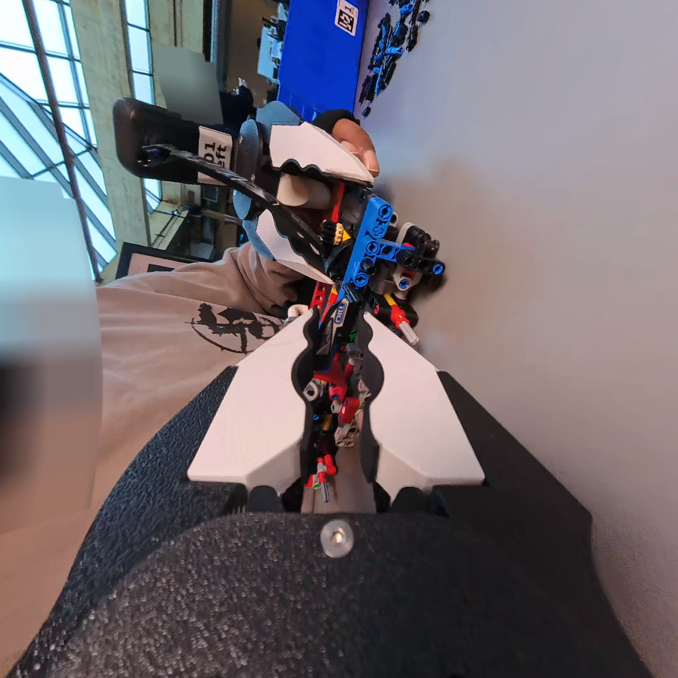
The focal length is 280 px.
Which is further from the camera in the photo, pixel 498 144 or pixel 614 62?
pixel 498 144

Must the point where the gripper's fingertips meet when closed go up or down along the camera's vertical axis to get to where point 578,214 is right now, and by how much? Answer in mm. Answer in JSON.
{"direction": "up", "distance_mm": 25}

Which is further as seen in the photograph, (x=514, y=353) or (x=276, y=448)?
(x=514, y=353)

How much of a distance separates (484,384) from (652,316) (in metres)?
0.053

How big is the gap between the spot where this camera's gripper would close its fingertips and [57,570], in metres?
0.296

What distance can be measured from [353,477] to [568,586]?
0.596 feet

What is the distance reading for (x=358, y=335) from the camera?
12.6 centimetres

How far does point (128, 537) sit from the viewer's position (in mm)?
53

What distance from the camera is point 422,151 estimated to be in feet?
0.633

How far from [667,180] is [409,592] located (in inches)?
4.32

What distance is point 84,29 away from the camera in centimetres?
363.6

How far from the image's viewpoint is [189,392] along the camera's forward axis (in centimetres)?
31.0

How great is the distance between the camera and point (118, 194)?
4.662 m

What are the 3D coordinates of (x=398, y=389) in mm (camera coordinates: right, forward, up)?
(18, 86, -15)

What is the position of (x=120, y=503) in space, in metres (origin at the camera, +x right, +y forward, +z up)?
(-0.045, 0.058, -0.034)

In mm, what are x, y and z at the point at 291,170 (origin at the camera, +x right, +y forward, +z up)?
(-33, 197, 117)

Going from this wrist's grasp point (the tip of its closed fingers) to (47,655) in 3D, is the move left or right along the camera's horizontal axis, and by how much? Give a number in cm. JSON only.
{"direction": "left", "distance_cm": 4.2}

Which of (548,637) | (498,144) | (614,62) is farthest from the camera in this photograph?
(498,144)

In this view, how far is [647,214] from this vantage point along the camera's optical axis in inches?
2.91

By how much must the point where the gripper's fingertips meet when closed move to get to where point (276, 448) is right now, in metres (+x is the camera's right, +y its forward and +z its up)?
(-0.015, -0.084, -0.041)

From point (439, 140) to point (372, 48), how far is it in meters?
0.293

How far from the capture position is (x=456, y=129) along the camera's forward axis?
15.9 cm

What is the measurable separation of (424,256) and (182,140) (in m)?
0.204

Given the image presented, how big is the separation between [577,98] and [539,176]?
0.079 ft

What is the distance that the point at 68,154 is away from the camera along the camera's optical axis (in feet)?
13.652

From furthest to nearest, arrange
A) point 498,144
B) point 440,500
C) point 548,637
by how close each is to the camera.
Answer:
point 498,144 → point 440,500 → point 548,637

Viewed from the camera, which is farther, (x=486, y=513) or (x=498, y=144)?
(x=498, y=144)
